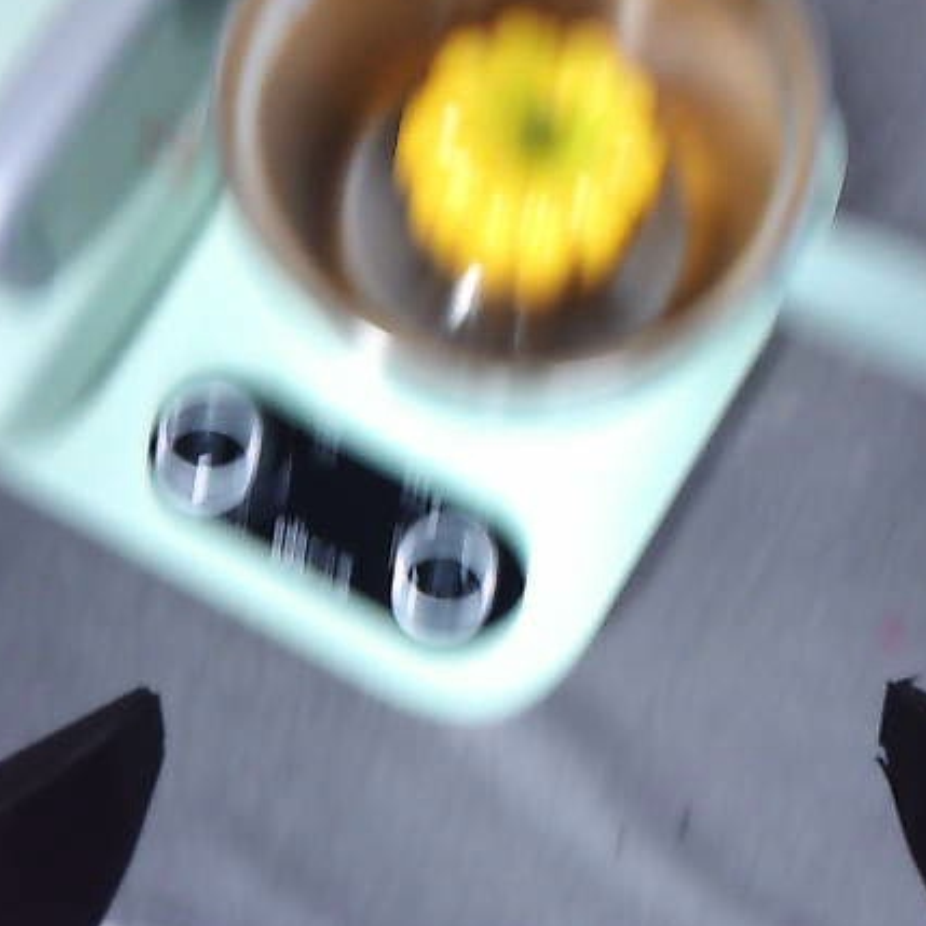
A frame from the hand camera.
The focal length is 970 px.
the yellow pumpkin measured width ... 7.5 cm.
lens-to-yellow pumpkin distance ... 28.1 cm.
3D dist the steamer @ (797, 232) to the yellow pumpkin @ (529, 156) ... 8.2 cm.
